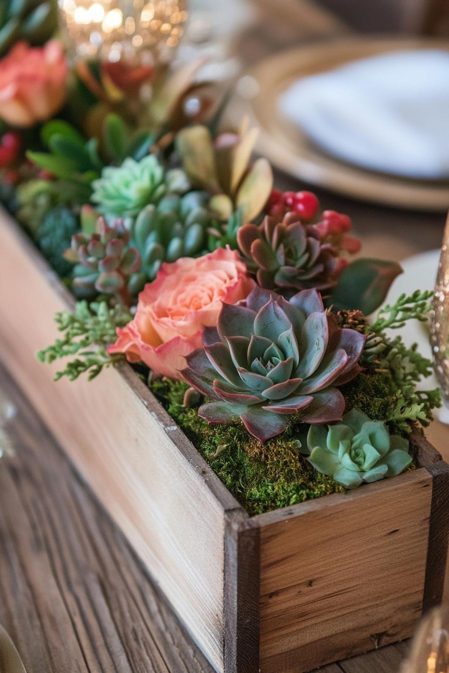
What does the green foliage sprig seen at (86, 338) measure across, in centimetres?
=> 4.8
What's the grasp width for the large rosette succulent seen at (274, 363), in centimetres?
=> 10.0
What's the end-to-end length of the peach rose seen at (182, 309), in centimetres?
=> 9.1
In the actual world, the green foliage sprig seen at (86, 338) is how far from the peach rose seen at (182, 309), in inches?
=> 2.8
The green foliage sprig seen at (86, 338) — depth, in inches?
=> 29.3
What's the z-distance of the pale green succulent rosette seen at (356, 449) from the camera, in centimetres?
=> 64.7
